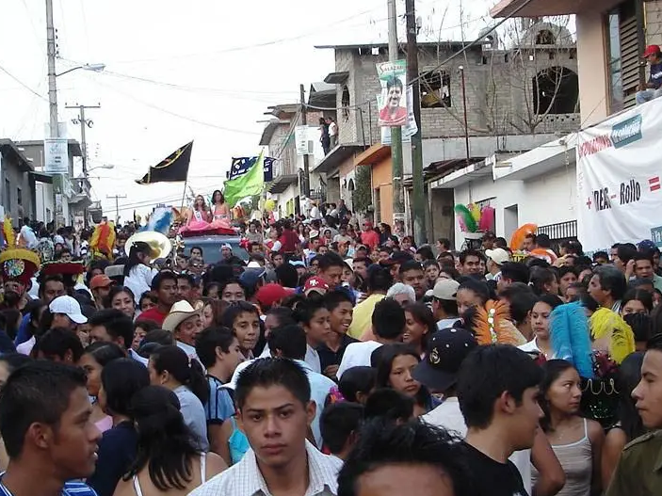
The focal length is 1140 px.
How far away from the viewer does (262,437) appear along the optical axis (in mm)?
3477

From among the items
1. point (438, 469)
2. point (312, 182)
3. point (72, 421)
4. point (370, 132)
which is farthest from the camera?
point (312, 182)

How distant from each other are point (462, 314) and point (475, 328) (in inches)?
29.5

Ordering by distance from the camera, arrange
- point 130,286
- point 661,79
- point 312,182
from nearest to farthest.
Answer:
point 130,286, point 661,79, point 312,182

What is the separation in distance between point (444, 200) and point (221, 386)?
26.2 meters

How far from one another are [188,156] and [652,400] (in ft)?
103

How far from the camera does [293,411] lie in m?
3.58

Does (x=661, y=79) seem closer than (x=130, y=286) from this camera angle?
No

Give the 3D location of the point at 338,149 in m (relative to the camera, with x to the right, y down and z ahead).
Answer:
(0.28, -3.96, 46.11)

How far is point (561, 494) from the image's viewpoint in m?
5.55

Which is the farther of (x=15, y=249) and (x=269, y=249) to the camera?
(x=269, y=249)

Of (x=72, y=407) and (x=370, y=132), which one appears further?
(x=370, y=132)

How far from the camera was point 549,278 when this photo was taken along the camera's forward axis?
10.8m

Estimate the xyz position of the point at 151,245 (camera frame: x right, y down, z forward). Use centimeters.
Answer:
(-311, -5, 1959)

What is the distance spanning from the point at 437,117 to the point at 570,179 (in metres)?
21.2

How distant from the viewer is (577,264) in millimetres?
12833

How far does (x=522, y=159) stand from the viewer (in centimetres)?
2246

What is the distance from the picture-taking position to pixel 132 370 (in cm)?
551

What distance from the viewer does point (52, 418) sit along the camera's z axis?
3306 millimetres

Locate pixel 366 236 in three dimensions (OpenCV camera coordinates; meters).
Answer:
(0.78, -0.24, 25.25)

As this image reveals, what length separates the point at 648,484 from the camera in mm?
4037

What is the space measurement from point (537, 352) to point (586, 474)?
5.87 ft

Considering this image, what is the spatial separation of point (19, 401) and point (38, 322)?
751 centimetres
